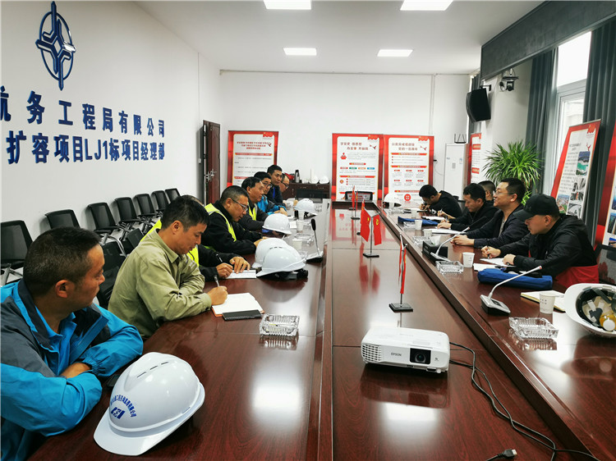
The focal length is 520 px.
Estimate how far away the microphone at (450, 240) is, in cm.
323.2
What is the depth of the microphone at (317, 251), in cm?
335.7
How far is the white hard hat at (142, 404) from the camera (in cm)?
125.4
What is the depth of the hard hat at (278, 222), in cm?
440.0
